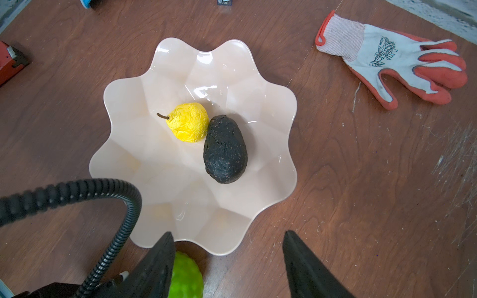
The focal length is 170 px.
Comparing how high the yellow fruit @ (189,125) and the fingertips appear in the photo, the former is higher.
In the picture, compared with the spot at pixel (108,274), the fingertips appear higher.
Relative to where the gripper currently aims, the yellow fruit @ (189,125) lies 50 millimetres to the left and 10 millimetres up.
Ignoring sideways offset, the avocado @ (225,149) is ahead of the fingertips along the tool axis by 115 millimetres.
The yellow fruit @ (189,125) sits 222 millimetres from the camera.
